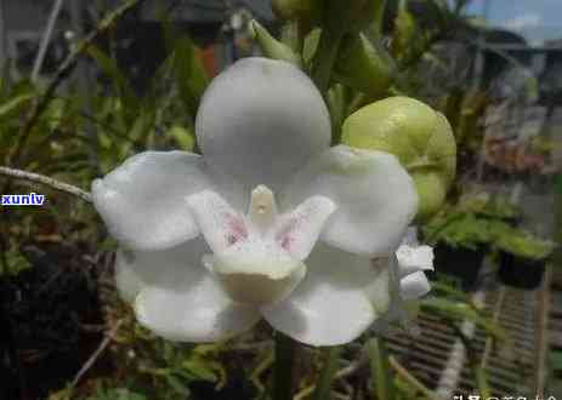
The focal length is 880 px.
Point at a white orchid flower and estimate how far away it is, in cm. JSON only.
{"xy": [257, 218], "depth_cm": 14.4}
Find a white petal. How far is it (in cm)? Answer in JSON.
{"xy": [151, 199], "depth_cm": 13.9}
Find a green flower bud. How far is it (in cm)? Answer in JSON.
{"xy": [409, 144], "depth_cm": 14.3}
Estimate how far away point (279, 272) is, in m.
0.130
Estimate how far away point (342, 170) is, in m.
0.139
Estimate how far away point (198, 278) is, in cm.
14.3
